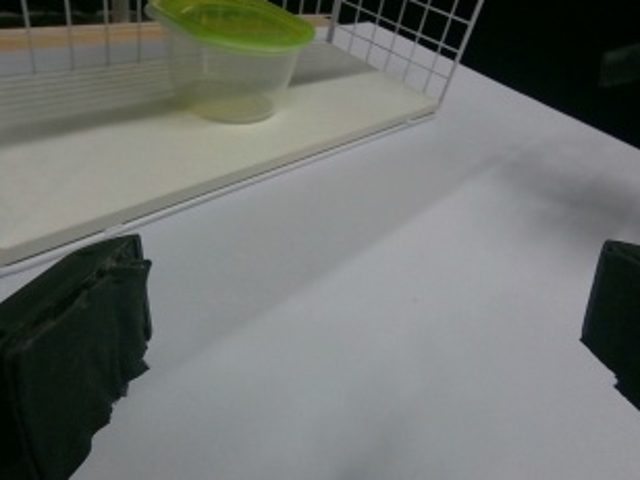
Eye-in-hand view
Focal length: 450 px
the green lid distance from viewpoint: 325 mm.
